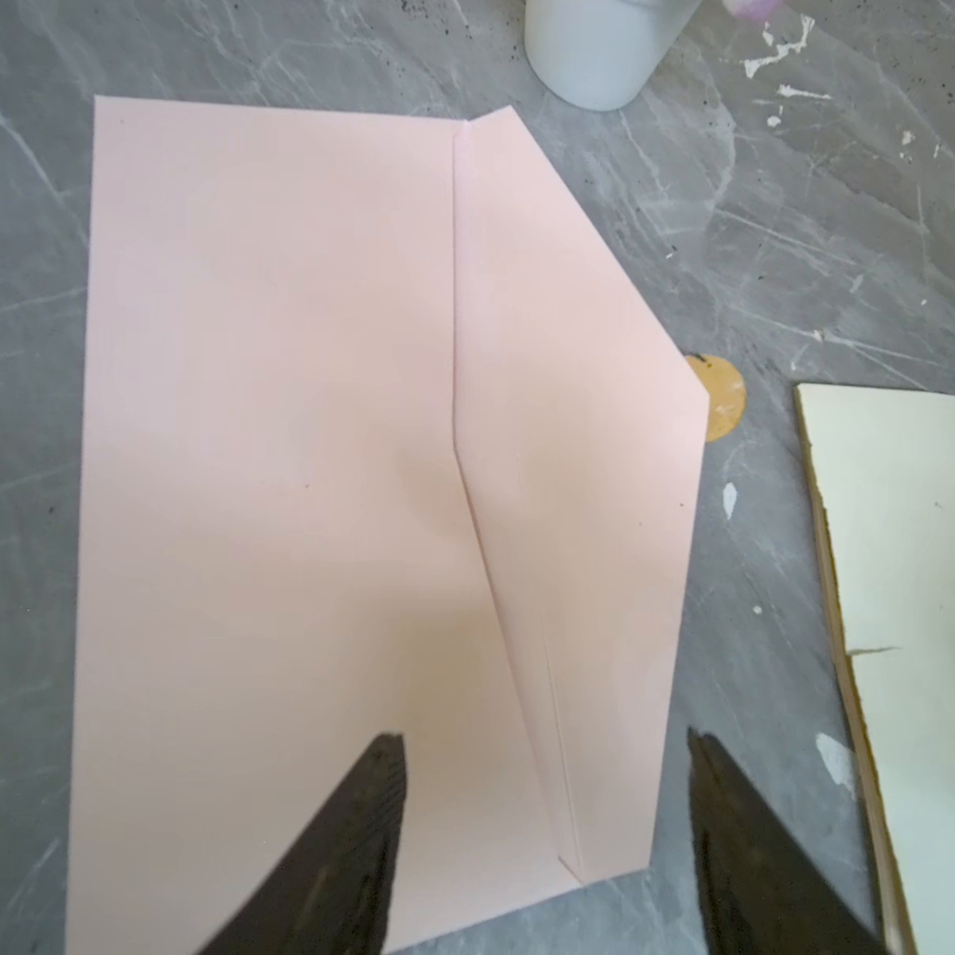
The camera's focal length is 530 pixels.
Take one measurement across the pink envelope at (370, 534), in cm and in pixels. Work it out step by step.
Physical span ≈ 15.2 cm
Edge pixels: (81, 524), (689, 545)
Span in pixels = √((689 − 81)² + (545 − 524)²) = 608 px
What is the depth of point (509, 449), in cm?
15.9
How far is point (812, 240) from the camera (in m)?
0.216
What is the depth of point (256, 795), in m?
0.123
